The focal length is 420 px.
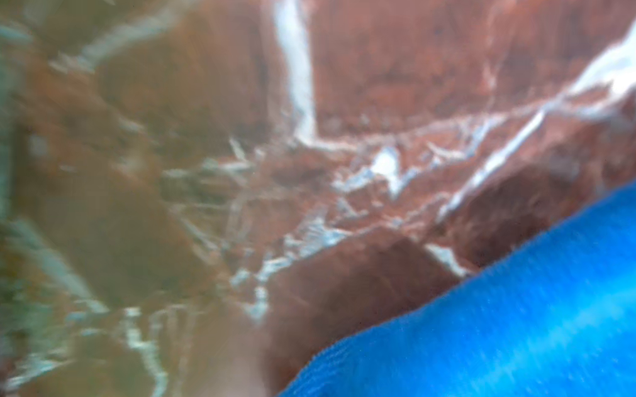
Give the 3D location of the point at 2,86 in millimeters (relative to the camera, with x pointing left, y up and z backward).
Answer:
(73, 24, -93)

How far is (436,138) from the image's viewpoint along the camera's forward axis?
8.2cm

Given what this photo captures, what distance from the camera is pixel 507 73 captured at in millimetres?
78

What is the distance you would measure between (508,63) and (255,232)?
54 mm

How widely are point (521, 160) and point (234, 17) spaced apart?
0.188ft

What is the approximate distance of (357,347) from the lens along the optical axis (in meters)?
0.089

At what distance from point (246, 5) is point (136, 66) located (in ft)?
0.085

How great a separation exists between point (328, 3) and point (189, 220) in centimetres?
4.9

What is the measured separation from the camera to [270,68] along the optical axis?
0.084 m

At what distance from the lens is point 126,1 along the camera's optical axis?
0.280 feet

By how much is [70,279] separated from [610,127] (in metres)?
0.117

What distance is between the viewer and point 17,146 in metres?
0.095

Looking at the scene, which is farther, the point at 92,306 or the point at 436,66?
the point at 92,306

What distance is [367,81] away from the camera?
3.21 inches

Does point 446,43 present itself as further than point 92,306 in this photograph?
No

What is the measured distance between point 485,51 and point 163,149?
0.208 ft

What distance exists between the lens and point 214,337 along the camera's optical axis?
0.097 meters

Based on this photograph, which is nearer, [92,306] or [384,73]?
[384,73]

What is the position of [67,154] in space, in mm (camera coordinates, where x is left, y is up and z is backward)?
(59, 9, -94)

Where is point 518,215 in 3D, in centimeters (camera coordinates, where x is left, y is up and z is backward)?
(-3.6, -0.3, -8.2)

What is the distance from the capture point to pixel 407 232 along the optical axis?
0.086m
